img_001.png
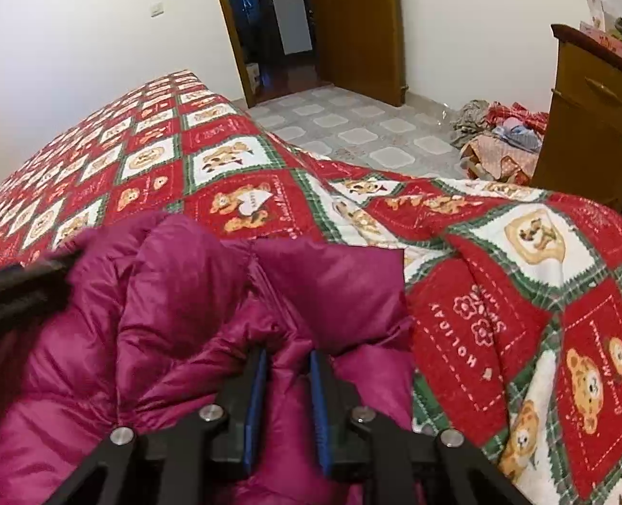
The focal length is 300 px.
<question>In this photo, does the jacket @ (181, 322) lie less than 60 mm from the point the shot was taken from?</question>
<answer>no</answer>
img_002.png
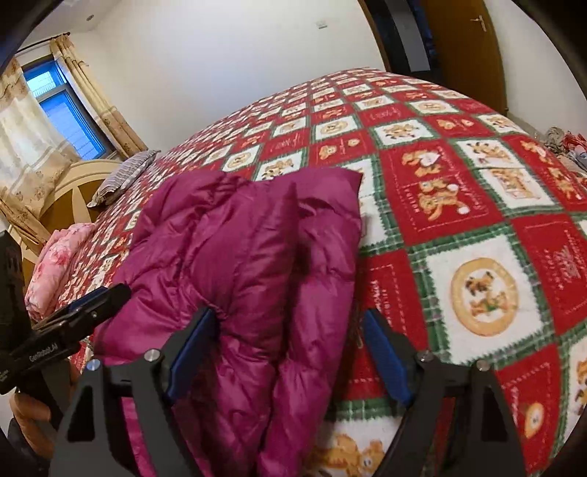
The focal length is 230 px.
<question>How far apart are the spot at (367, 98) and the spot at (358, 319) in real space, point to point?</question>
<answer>about 461 mm</answer>
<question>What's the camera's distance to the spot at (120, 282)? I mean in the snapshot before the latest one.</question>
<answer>about 107 mm</answer>
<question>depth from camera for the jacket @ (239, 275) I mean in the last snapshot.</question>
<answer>about 103 mm</answer>
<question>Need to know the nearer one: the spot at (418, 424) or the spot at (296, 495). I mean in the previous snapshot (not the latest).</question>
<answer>the spot at (296, 495)</answer>
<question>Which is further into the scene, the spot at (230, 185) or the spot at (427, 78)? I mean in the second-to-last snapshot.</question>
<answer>the spot at (427, 78)</answer>
